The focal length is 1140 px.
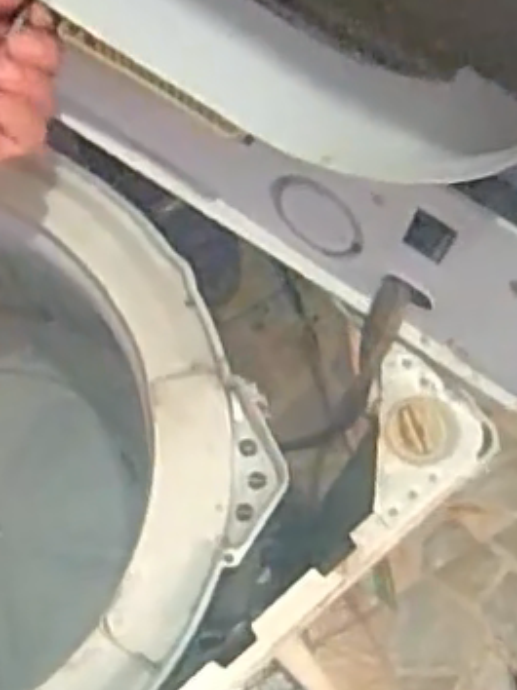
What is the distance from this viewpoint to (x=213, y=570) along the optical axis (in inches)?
25.76

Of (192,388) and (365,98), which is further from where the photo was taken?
(192,388)

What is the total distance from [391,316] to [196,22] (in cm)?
18.0

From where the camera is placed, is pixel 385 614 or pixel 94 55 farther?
pixel 385 614

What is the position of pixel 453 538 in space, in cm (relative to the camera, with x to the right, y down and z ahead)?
(24.3, 24.3, 142.7)

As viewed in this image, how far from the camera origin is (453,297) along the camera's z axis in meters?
0.595

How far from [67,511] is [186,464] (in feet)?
1.307

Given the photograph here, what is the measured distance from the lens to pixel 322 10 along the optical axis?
23.14 inches

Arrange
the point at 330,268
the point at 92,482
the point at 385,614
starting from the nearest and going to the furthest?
1. the point at 330,268
2. the point at 92,482
3. the point at 385,614

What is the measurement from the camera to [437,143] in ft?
1.697

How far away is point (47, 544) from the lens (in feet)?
3.404

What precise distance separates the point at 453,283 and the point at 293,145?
0.356ft

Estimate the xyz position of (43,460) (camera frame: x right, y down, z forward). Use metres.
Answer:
(-0.202, 0.109, 1.062)

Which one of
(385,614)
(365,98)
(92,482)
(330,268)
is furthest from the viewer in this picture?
(385,614)

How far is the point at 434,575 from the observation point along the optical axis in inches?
55.74

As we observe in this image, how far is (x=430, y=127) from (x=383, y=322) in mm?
129

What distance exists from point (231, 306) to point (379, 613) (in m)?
0.451

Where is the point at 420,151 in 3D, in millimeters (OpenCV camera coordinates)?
(71, -84, 517)

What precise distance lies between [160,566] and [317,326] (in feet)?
2.834

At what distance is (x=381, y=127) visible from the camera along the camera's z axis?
1.758 feet

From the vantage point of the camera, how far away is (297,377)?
1.484 metres

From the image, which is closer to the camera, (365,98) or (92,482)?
(365,98)

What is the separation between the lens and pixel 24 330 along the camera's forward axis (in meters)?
1.080
